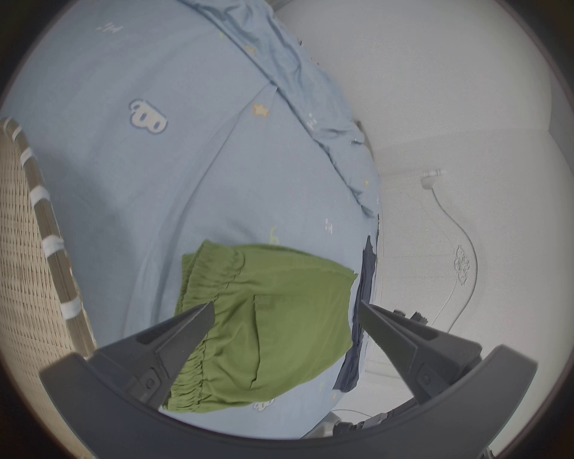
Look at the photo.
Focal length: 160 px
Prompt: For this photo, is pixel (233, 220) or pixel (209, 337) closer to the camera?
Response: pixel (209, 337)

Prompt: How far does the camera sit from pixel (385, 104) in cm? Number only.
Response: 94.3

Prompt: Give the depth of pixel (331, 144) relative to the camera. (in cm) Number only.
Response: 41.8

